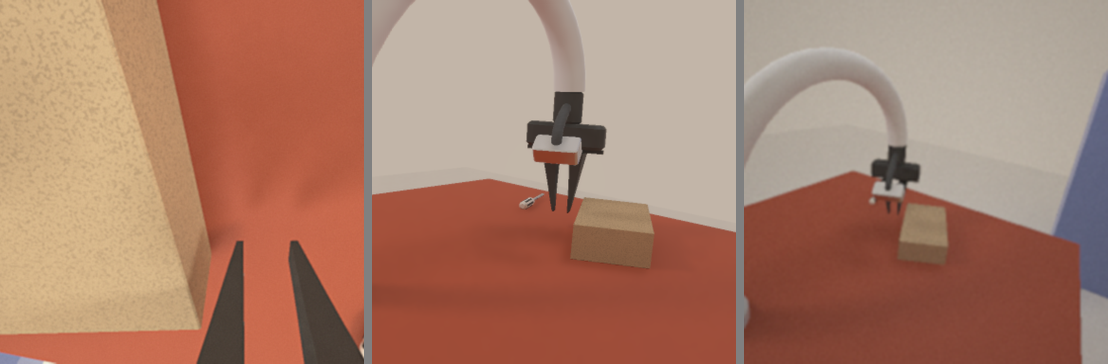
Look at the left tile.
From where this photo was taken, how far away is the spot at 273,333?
20.3 centimetres
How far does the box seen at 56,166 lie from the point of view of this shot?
9.4 centimetres
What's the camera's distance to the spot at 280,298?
18.1 centimetres
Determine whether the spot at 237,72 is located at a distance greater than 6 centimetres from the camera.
yes
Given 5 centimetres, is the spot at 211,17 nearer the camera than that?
no
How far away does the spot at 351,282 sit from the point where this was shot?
16.2 centimetres
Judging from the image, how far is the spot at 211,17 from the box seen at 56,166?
7.1 centimetres
